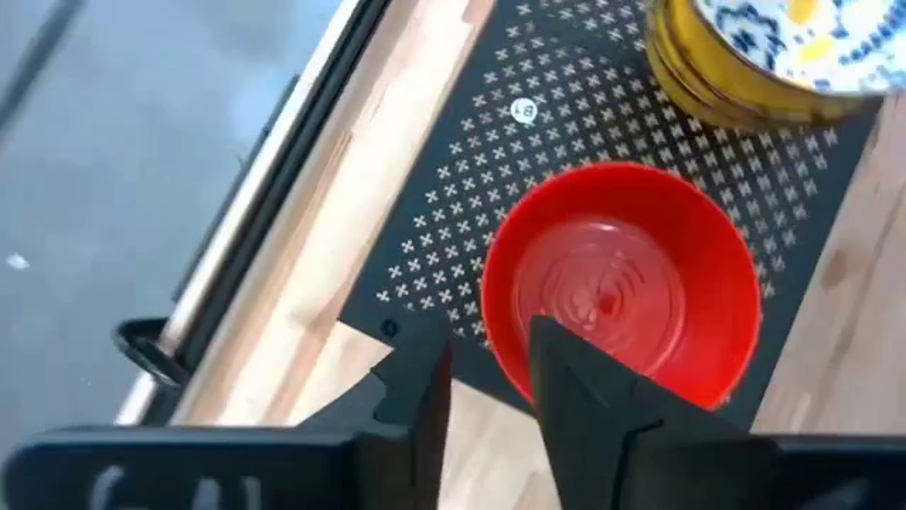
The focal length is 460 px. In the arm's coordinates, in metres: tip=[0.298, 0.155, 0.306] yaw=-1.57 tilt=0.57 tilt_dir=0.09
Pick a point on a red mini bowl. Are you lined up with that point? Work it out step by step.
Red mini bowl: pixel (617, 255)
Going straight down, the gripper lands at: (492, 349)
Offset right in the picture ≈ 0.066 m
Offset up in the picture ≈ 0.047 m
Picture right, in the arm's axes = (cos(yaw), sin(yaw)) = (cos(-1.57), sin(-1.57)) = (0.001, -1.000)
Picture up, in the arm's axes = (-sin(yaw), cos(yaw)) = (1.000, 0.001)
Move = offset right × picture right + offset up × picture up = 0.066 × (0.001, -1.000) + 0.047 × (1.000, 0.001) = (0.047, -0.066) m
New position = tip + move = (0.298, 0.155) + (0.047, -0.066) = (0.345, 0.089) m
Distance to move = √(0.047² + (-0.066)²) = 0.081 m
Lined up (within 0.02 m)? 0.081 ≥ 0.02, so no
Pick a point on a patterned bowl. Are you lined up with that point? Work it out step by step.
Patterned bowl: pixel (823, 43)
Going straight down, the gripper lands at: (492, 349)
Offset right in the picture ≈ 0.167 m
Offset up in the picture ≈ 0.147 m
Picture right, in the arm's axes = (cos(yaw), sin(yaw)) = (cos(-1.57), sin(-1.57)) = (0.001, -1.000)
Picture up, in the arm's axes = (-sin(yaw), cos(yaw)) = (1.000, 0.001)
Move = offset right × picture right + offset up × picture up = 0.167 × (0.001, -1.000) + 0.147 × (1.000, 0.001) = (0.147, -0.167) m
New position = tip + move = (0.298, 0.155) + (0.147, -0.167) = (0.445, -0.012) m
Distance to move = √(0.147² + (-0.167)²) = 0.222 m
Lined up (within 0.02 m)? 0.222 ≥ 0.02, so no
